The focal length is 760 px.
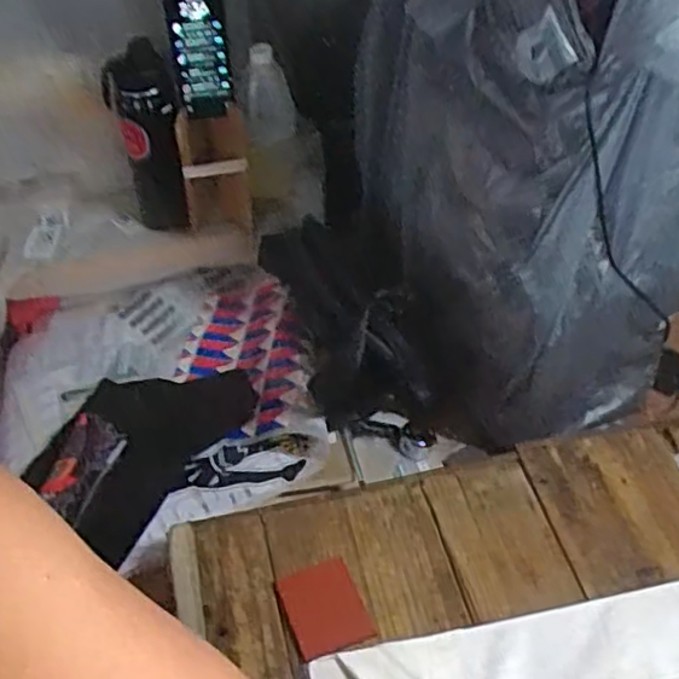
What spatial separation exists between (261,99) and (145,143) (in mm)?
212

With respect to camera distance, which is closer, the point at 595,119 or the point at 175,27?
the point at 595,119

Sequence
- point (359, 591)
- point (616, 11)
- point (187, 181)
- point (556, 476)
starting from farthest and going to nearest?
point (187, 181), point (556, 476), point (359, 591), point (616, 11)

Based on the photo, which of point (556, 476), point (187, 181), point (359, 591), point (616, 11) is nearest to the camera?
point (616, 11)

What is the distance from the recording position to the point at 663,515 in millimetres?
873

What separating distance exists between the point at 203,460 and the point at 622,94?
651 mm

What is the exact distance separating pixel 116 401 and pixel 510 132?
25.34 inches

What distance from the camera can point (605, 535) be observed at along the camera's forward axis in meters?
0.839

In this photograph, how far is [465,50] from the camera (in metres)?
0.770

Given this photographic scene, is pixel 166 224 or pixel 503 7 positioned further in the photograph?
pixel 166 224

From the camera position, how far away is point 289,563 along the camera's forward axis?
2.691ft

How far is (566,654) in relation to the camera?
0.569 metres

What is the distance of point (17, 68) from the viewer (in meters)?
1.081

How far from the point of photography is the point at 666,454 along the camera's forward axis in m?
0.939

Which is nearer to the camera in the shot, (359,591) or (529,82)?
(529,82)

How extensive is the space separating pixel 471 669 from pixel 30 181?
95.7 cm

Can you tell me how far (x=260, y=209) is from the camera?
1211mm

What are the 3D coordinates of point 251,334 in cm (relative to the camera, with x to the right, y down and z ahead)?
(-13.3, -0.8, 115.3)

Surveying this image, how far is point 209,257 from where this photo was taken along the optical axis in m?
1.201

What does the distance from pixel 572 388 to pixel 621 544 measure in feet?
0.628

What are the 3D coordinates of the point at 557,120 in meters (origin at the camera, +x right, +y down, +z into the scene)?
(0.201, -0.203, 0.705)

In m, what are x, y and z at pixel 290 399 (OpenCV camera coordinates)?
(-0.063, 0.077, 0.978)

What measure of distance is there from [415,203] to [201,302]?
36.2 cm
